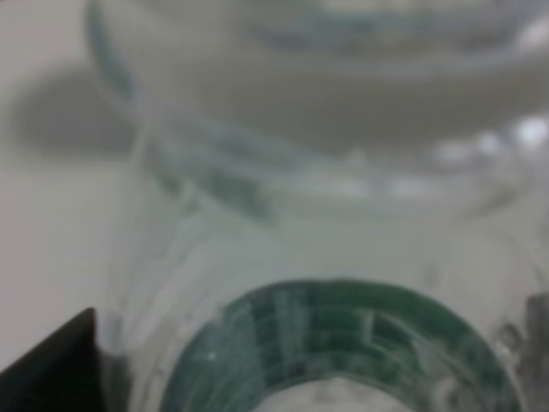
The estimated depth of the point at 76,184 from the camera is 0.214 m.
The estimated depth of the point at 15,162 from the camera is 0.223 m.
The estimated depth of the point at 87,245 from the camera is 0.193 m.
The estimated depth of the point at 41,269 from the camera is 0.186 m.
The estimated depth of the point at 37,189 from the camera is 0.213 m.
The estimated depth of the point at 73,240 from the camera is 0.194 m.
